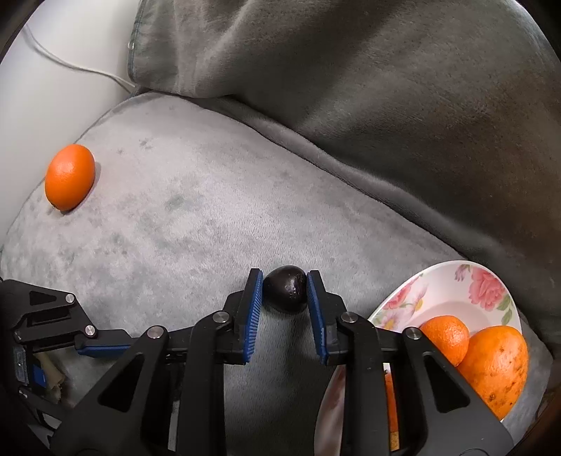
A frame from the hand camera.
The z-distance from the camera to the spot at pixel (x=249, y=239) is 14 centimetres.
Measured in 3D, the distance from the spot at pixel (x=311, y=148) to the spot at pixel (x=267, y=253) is 10 centimetres.
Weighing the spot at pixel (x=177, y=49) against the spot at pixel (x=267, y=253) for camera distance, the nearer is the spot at pixel (x=267, y=253).
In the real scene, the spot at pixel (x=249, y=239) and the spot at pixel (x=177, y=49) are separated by 25 centimetres, point to point.
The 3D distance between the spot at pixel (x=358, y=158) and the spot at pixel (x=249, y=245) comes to 11 centimetres.
